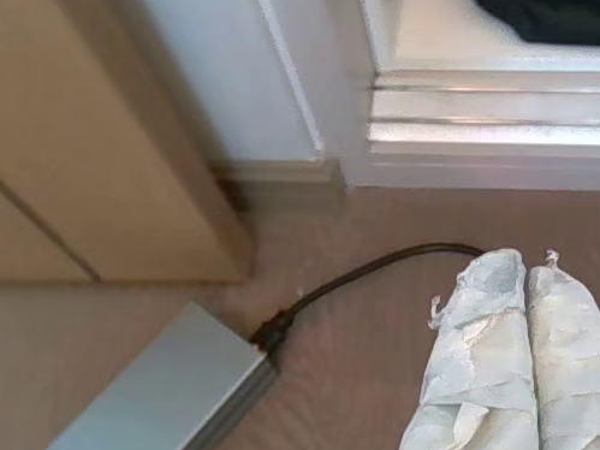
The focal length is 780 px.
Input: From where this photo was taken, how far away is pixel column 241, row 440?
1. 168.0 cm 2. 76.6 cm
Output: 2
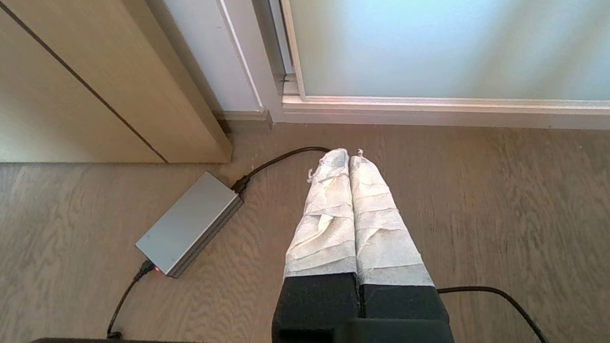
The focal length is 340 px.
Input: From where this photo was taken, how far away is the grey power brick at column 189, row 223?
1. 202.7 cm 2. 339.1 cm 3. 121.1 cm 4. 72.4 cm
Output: 4
